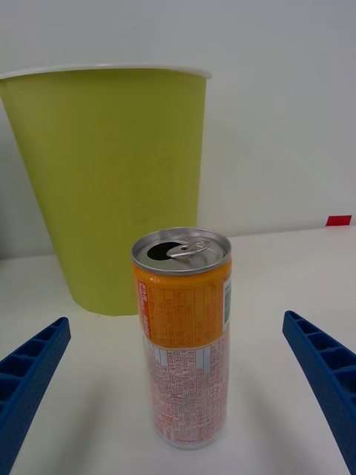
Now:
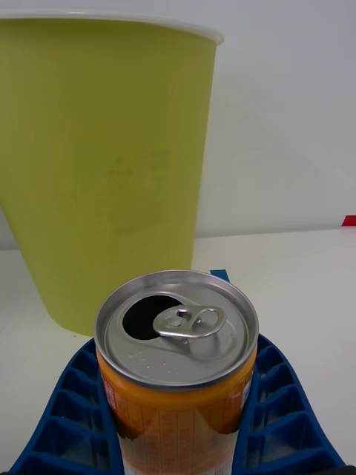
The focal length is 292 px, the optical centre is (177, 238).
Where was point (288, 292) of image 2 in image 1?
[278, 278]
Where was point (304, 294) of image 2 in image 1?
[292, 278]
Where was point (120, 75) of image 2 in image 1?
[138, 103]
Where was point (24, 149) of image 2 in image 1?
[67, 159]
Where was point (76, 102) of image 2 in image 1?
[107, 123]
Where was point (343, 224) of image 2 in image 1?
[327, 224]
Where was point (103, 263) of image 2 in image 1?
[124, 249]
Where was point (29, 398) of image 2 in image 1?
[66, 359]
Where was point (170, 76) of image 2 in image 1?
[172, 103]
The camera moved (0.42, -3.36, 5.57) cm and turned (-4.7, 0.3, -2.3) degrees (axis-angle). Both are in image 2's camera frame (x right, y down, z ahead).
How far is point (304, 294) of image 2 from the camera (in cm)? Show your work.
Match in image 1: (292, 278)
Lens distortion: small
With the camera's turn undone = (292, 278) rotated by (4.7, -0.3, 2.3) degrees = (288, 258)
Parallax in y = 258 - 294 = -36 px
Pixels from centre = 258 - 238 = 20 px
Depth = (focal length * move down - pixels from centre * move ahead) / parallax = (292 * (-3.36) - 20 * 5.57) / (-36) = (-981.12 - 111.4) / (-36) = -1092.52 / (-36) = 30.3 cm
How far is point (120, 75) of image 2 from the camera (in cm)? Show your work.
Match in image 1: (138, 103)
Lens distortion: small
With the camera's turn undone = (138, 103) rotated by (4.7, -0.3, 2.3) degrees = (141, 71)
Parallax in x = 141 - 120 = 21 px
Pixels from centre = 141 - 177 = -36 px
Depth = (focal length * move right - pixels from centre * move ahead) / parallax = (292 * 0.42 - (-36) * 5.57) / 21 = (122.64 - (-200.52)) / 21 = 323.16 / 21 = 15.4 cm
